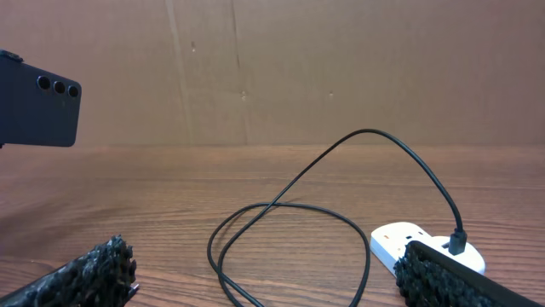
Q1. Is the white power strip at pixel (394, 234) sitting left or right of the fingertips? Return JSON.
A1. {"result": "right"}

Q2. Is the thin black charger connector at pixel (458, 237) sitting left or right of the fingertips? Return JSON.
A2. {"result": "right"}

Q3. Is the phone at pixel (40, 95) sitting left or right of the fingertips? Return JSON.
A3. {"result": "left"}

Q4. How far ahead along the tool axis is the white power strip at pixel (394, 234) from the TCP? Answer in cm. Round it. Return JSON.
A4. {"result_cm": 18}

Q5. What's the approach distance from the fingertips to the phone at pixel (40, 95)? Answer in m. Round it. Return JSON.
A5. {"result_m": 0.20}

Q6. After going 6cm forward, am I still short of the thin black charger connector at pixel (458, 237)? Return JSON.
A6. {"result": true}

